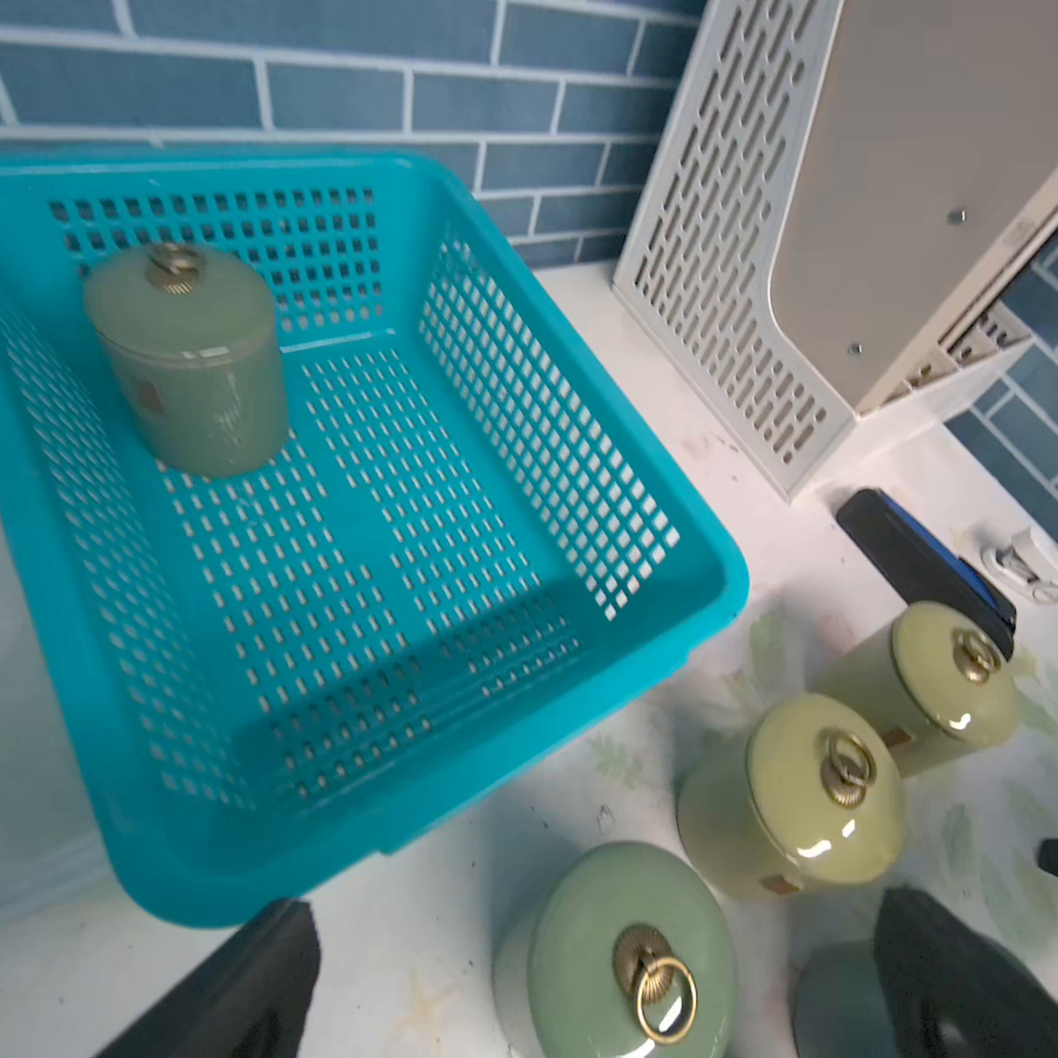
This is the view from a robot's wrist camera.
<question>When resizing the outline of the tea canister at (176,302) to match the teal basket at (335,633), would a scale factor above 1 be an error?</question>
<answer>No.</answer>
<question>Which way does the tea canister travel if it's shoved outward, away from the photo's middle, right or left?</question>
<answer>Left.</answer>
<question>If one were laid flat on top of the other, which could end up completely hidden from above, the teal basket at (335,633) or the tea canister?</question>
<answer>The tea canister.</answer>
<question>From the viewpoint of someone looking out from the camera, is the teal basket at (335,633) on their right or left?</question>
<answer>Left.</answer>
